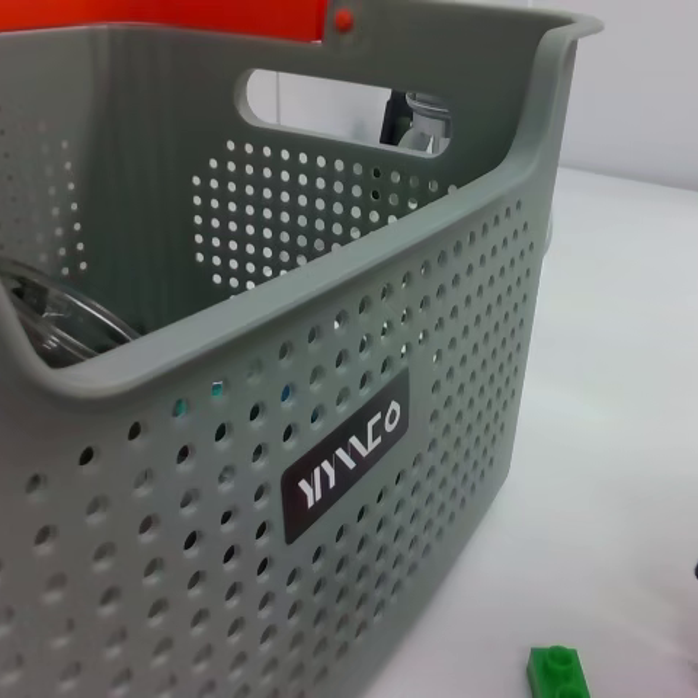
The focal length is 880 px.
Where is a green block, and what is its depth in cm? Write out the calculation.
Position in the image: (562, 674)
Edges: (527, 671), (582, 671)
Apparent size = 582 - 527 = 55 px
True size ≈ 1.8 cm
Depth = focal length · true size / apparent size = 880 · 1.8 / 55 = 28.8 cm
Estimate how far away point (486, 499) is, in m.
0.355
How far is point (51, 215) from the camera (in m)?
0.417
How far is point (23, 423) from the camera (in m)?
0.131
